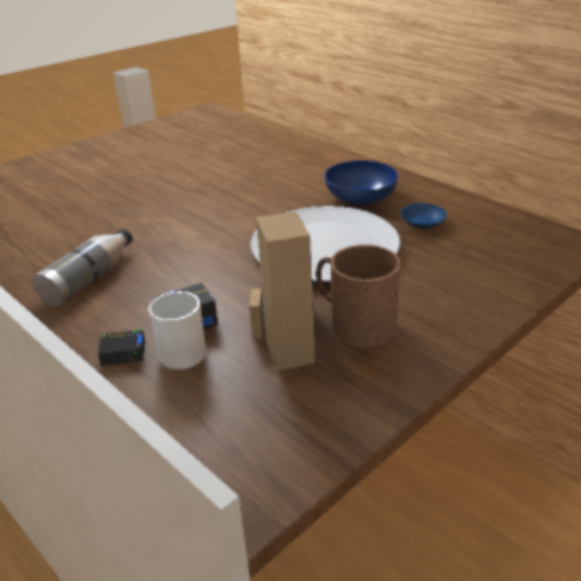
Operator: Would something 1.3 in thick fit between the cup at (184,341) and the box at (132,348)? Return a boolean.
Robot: False
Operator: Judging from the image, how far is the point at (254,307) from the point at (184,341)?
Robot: 4.4 in
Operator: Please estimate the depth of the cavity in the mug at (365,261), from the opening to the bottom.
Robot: 4.3 in
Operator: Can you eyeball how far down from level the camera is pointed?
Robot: 34°
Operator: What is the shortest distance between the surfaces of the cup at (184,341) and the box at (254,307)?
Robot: 2.7 in
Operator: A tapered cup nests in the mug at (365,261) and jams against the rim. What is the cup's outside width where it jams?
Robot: 3.6 in
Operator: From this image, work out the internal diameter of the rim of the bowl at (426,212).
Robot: 3.3 in
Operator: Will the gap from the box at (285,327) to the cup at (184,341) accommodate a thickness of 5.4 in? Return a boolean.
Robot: False
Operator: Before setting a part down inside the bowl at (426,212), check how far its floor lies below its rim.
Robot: 0.7 in
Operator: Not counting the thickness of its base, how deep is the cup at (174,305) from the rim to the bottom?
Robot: 3.3 in
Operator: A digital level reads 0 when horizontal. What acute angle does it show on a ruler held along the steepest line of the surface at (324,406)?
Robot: 0°
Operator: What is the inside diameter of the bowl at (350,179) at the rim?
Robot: 5.8 in
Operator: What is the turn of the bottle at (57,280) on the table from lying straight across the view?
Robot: 63°
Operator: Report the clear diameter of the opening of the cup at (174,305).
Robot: 2.5 in
